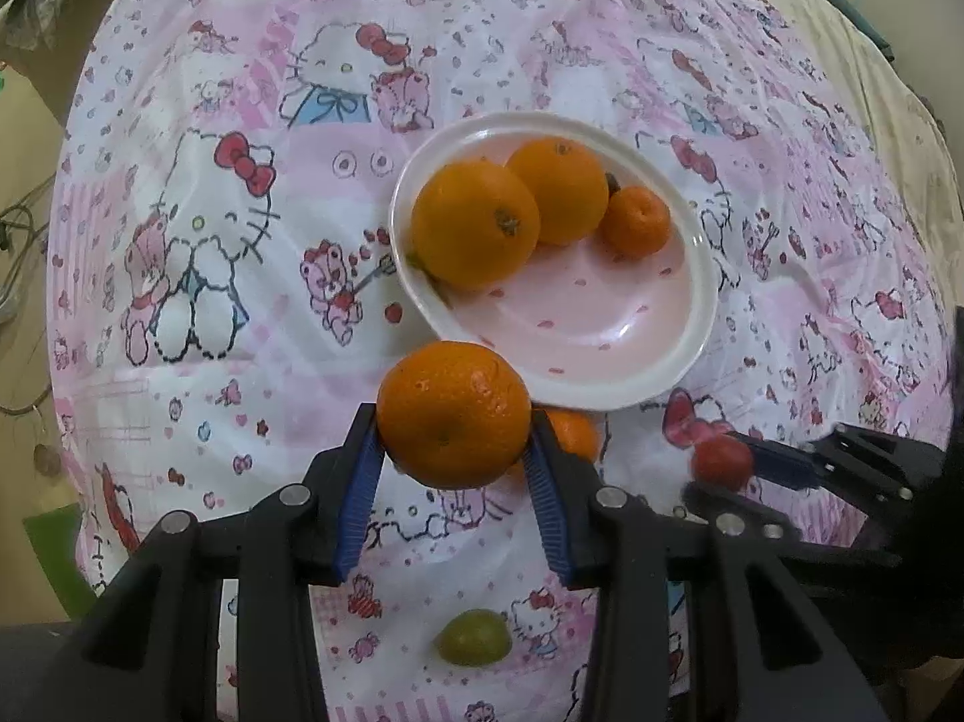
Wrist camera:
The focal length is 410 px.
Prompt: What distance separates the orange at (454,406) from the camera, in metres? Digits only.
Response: 0.097

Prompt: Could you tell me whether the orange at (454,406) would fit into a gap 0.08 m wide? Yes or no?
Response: Yes.

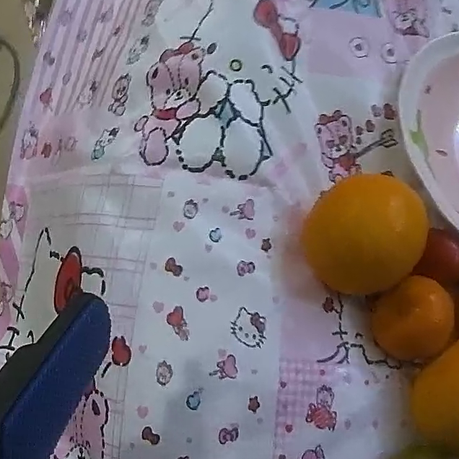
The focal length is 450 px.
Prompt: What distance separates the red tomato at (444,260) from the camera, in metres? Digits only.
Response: 0.222

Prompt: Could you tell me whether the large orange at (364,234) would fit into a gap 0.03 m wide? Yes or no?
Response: No.

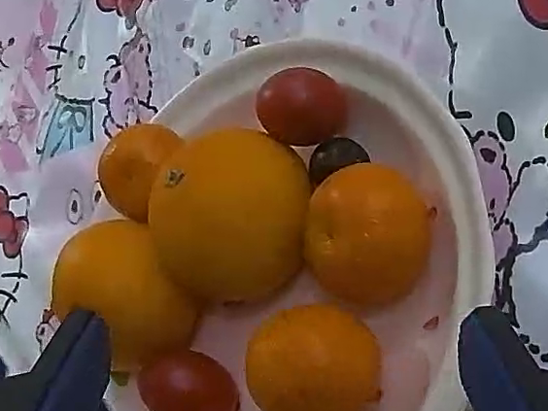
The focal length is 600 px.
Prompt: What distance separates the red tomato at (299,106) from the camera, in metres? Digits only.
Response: 0.215

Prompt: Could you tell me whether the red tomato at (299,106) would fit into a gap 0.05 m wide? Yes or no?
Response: Yes.

